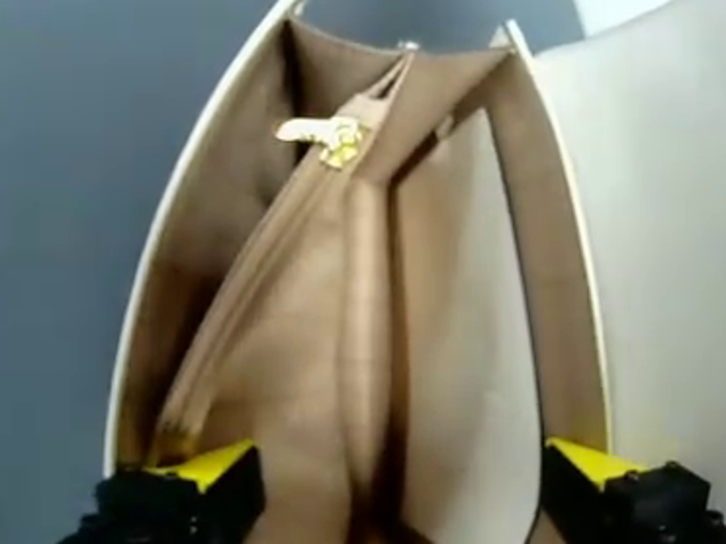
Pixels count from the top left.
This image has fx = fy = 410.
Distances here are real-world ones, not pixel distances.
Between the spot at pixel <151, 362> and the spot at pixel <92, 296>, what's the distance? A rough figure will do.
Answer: Looks like 10 cm.
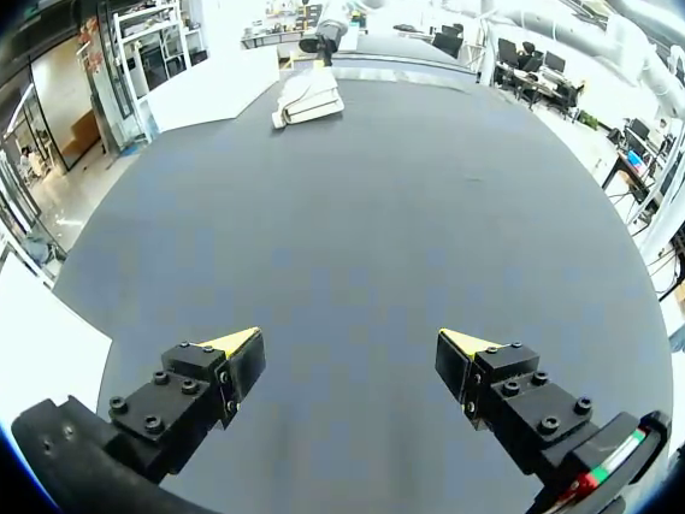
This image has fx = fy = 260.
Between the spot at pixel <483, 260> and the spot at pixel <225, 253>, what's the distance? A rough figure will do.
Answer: Looks like 33 cm.
